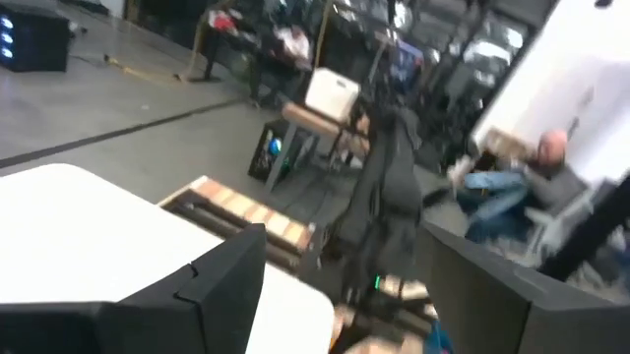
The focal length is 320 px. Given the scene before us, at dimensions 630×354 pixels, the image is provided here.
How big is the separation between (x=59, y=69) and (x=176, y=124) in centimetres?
120.6

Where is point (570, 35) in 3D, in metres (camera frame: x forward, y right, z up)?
(3.475, 2.797, 1.591)

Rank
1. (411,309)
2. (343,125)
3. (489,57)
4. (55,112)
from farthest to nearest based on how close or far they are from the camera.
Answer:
(489,57), (55,112), (343,125), (411,309)

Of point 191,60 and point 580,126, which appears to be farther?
point 191,60

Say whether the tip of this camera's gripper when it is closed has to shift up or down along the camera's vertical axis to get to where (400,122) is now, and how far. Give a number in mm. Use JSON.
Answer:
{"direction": "up", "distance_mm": 125}

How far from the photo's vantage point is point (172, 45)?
4729 millimetres

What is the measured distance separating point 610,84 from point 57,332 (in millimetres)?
4744

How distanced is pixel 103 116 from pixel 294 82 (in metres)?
2.39

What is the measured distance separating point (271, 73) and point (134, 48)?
2.00 m

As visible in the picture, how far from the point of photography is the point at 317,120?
191.0 cm

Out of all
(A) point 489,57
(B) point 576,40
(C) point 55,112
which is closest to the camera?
(C) point 55,112

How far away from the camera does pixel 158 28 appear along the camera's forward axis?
467.9cm

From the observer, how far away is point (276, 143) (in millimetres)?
2512

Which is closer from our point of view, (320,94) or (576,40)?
(320,94)

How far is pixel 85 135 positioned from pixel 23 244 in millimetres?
2457

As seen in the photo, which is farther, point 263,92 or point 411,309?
point 263,92

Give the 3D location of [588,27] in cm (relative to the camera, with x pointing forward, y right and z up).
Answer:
(339.5, 292.0, 164.8)

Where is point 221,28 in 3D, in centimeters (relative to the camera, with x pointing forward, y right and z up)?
(422.9, -127.0, 203.0)

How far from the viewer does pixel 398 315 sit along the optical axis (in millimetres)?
701

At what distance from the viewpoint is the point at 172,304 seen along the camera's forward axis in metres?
0.06

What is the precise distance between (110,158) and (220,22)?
2803 millimetres

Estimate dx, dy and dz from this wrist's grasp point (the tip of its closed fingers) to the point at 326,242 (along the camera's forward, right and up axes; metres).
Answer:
(0.546, 0.009, -0.110)

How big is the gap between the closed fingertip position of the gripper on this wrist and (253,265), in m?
0.04

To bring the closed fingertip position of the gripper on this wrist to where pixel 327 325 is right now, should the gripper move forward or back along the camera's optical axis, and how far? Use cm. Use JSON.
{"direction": "forward", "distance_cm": 21.7}

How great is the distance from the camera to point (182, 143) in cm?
279.8

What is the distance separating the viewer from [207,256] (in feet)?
0.26

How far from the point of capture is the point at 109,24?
492.2 centimetres
